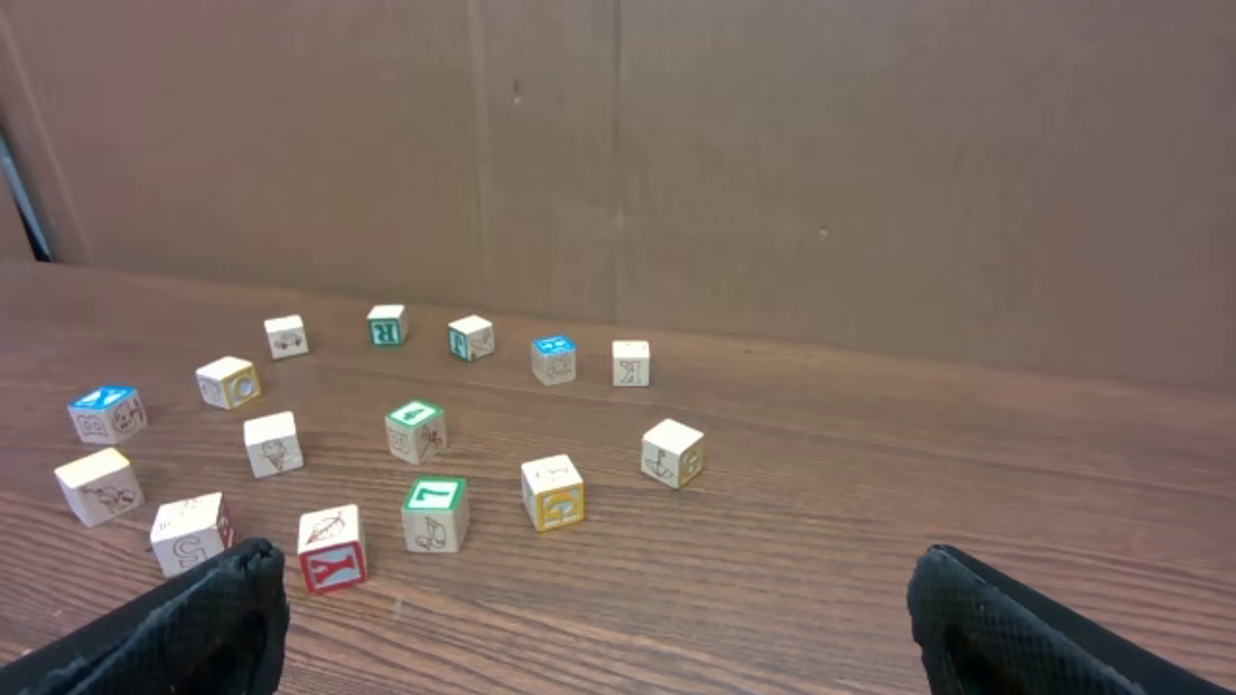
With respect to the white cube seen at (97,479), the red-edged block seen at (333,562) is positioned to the right in the frame.
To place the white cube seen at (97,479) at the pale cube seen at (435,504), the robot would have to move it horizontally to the right in the image.
